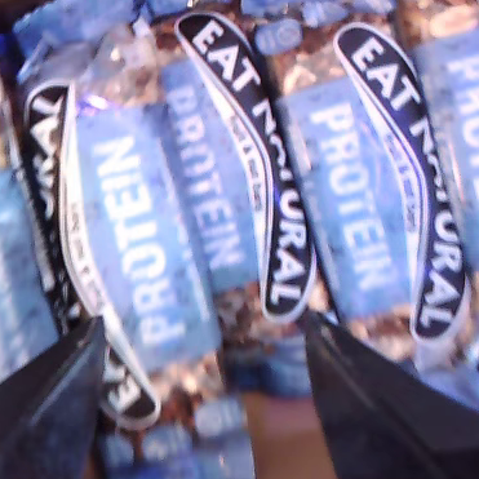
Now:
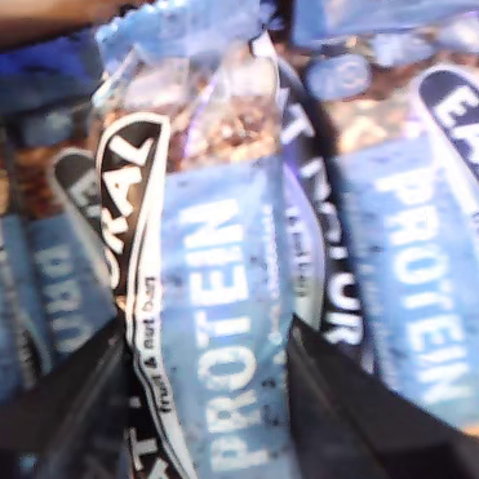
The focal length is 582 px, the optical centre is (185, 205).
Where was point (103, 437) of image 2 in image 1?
on the gripper
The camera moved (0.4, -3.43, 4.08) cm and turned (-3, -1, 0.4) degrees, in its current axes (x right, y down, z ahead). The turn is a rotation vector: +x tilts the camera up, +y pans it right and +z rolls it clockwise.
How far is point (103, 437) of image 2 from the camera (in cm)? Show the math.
Match in image 1: it moves with the camera, so can't triangulate
Depth ≈ 10.3 cm
